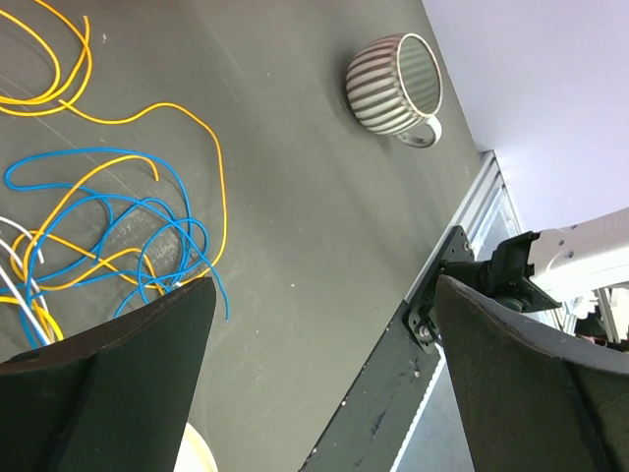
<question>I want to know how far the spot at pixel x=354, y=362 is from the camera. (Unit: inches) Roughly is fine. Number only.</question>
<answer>16</answer>
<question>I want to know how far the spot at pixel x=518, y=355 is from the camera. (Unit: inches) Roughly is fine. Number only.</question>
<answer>3</answer>
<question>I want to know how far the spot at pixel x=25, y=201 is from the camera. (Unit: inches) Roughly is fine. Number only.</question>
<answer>9</answer>
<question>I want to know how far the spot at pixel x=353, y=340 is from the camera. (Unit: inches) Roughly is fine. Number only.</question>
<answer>16</answer>
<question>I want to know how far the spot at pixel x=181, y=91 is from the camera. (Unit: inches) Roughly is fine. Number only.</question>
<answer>12</answer>
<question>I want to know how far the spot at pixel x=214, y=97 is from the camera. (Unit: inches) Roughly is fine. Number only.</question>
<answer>12</answer>
